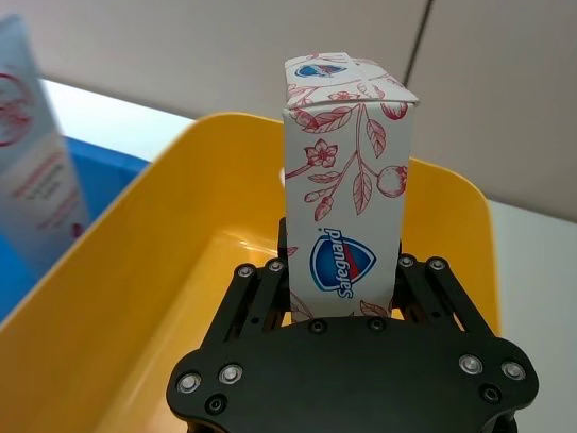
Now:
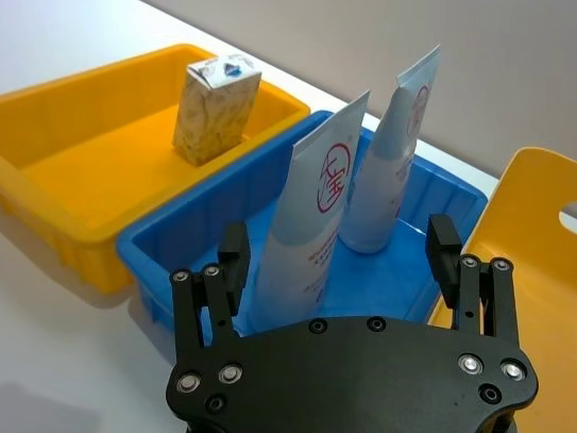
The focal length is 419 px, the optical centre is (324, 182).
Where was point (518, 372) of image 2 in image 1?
on the gripper
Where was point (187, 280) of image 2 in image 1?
on the gripper
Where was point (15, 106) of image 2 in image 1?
out of view
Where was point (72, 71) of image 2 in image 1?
out of view
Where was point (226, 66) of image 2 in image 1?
out of view
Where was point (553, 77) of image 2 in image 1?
[275, 11]
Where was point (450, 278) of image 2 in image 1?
on the gripper
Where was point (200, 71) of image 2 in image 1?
out of view
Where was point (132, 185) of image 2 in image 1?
out of view
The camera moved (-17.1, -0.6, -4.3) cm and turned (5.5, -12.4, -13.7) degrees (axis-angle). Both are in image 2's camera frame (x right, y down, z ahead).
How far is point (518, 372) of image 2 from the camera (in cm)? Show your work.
Same point in image 1: it moves with the camera, so can't triangulate
Depth ≈ 10.3 cm
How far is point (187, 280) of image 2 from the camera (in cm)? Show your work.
Same point in image 1: it moves with the camera, so can't triangulate
Depth ≈ 14.8 cm
